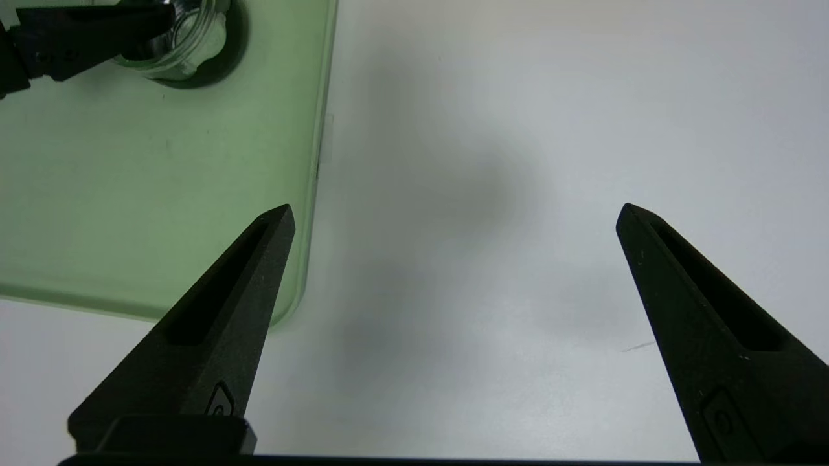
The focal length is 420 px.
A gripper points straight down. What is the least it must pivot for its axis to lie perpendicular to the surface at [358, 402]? 0°
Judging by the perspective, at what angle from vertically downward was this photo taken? 8°
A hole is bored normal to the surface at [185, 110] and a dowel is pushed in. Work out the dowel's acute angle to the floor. 89°
